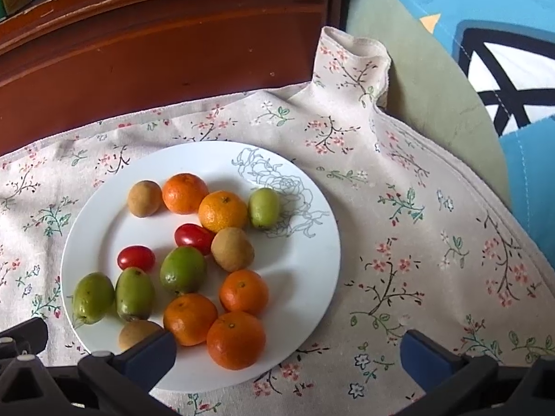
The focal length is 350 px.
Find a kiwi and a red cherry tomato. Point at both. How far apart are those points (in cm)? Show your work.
Kiwi: pixel (146, 197), depth ~ 24.2 cm
Red cherry tomato: pixel (135, 256), depth ~ 22.0 cm
Difference in the image plane ~ 4.4 cm
Depth difference = 24.2 - 22.0 = 2.2 cm
Straight-line distance = sqrt(difference in the image plane**2 + depth difference**2) = sqrt(4.4**2 + 2.2**2) = 4.9 cm
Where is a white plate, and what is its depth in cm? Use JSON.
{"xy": [298, 256], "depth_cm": 23.8}
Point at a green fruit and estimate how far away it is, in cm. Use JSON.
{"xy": [94, 291], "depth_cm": 18.9}
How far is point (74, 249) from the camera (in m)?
0.228
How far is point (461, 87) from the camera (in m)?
0.172
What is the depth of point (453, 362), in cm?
9.0
